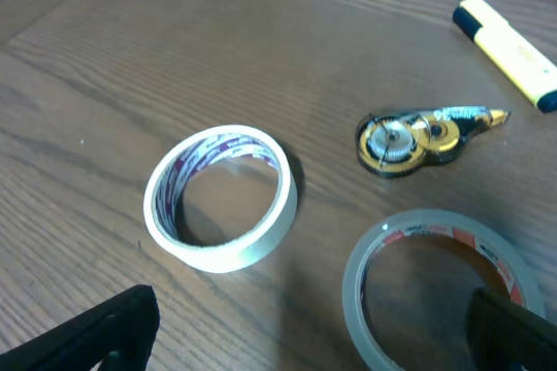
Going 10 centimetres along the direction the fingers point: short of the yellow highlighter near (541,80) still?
yes
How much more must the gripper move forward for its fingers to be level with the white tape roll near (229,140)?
about 14.6 centimetres
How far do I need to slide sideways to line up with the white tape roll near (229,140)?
left 5.3 centimetres
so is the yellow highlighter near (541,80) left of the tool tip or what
no
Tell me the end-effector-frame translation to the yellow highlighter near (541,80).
right 15.3 centimetres, then up 3.8 centimetres, then forward 15.6 centimetres
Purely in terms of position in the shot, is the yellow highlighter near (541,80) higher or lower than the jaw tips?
higher
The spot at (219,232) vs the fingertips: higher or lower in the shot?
higher
